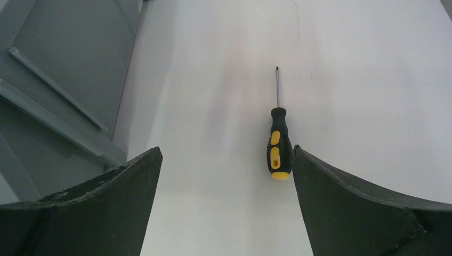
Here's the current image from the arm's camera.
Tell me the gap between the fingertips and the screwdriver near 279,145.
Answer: It measures 10.0 cm.
